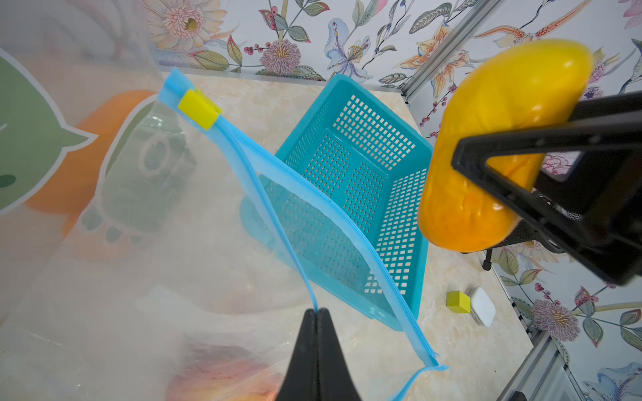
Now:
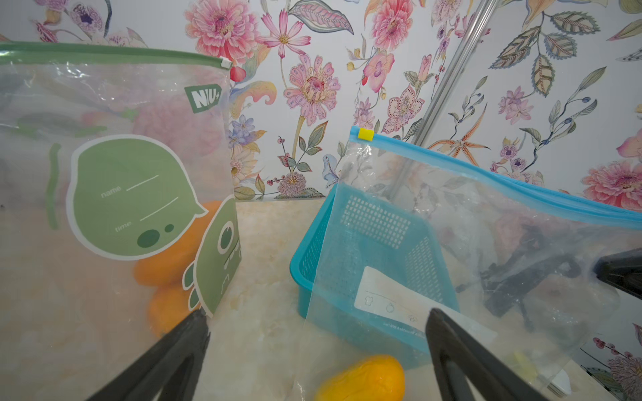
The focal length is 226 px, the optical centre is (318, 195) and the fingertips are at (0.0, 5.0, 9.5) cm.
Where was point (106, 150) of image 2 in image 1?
out of view
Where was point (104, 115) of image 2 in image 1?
out of view
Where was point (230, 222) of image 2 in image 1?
[160, 134]
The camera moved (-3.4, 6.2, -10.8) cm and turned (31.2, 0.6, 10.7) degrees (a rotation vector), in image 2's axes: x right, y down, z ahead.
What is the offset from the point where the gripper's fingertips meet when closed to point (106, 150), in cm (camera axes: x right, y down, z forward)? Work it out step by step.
Same point in image 1: out of view, so can't triangulate
Depth ≈ 16.4 cm
Right of the camera ≈ -15.4 cm
Down from the camera ≈ -3.0 cm
Offset = (right, down, depth) - fingertips = (-15.4, -3.0, 16.4) - (0.0, 5.0, 9.5) = (-15.4, -8.0, 6.9) cm
Between the fingers? no
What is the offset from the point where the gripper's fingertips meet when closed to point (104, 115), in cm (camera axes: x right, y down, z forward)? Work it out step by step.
Same point in image 1: out of view, so can't triangulate
Depth ≈ 16.7 cm
Right of the camera ≈ -15.9 cm
Down from the camera ≈ -5.5 cm
Offset = (right, down, depth) - fingertips = (-15.9, -5.5, 16.7) - (0.0, 5.0, 9.5) = (-15.9, -10.5, 7.2) cm
Between the fingers? no
